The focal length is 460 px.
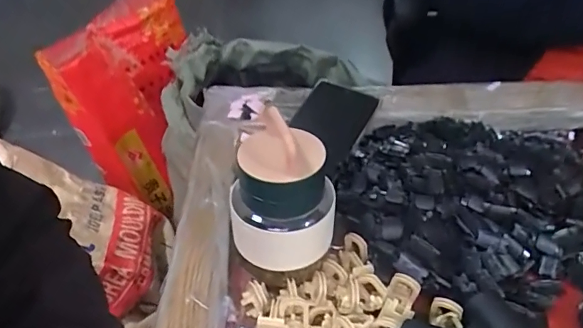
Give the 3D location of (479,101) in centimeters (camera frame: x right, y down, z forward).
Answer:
(20.1, -6.7, 48.6)

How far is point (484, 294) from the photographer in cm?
31.0

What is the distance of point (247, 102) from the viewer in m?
0.529

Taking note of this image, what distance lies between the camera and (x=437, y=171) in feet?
1.305

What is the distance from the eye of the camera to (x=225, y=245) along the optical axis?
0.364 m

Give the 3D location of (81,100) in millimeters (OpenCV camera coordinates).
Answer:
(-377, -114, 820)

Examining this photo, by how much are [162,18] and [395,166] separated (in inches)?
30.02

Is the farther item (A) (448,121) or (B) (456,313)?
(A) (448,121)

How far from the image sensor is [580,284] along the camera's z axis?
351 millimetres

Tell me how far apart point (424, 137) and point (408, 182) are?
0.077 m

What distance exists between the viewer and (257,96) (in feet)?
1.753

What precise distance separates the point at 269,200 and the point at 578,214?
0.264 m

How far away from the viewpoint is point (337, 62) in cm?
90.9

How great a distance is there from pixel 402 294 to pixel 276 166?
14.2cm

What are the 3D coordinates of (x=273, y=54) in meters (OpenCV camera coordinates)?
(-0.040, -0.242, 1.009)

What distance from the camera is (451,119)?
474 millimetres

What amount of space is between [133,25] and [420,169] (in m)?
0.804

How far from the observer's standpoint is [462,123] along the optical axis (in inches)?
18.65

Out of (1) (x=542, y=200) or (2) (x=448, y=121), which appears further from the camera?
(2) (x=448, y=121)

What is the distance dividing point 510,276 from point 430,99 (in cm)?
22.7

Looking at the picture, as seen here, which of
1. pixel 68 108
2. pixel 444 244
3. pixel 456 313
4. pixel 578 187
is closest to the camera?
pixel 456 313

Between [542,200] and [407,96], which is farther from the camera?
[407,96]

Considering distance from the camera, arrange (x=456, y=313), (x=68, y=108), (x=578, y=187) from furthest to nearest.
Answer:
(x=68, y=108), (x=578, y=187), (x=456, y=313)
